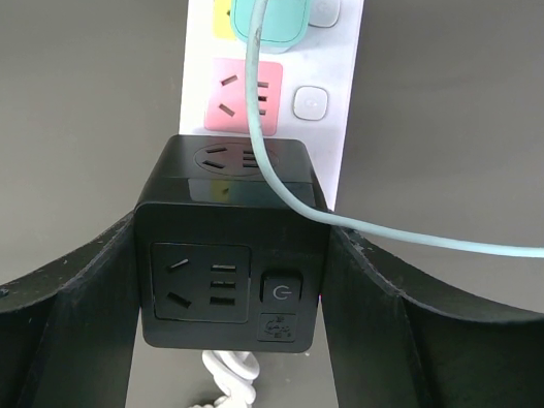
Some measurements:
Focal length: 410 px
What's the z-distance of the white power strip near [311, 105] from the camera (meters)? 0.184
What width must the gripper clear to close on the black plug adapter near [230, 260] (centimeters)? 5.8
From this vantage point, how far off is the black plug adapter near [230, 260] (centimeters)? 12.3
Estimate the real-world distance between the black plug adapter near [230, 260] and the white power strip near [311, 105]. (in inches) 3.5
